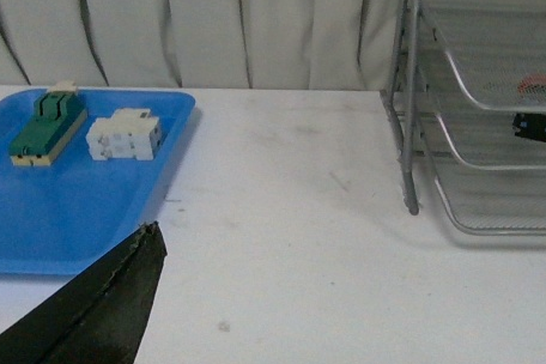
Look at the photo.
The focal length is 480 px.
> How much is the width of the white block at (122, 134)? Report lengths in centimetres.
9 cm, roughly.
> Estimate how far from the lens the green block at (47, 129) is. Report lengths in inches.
Roughly 23 in from the viewpoint.
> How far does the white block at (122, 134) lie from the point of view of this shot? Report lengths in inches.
The depth is 22 in.
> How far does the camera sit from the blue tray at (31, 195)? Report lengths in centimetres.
Approximately 52 cm.
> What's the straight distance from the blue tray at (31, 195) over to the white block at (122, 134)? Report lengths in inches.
I get 5 in.
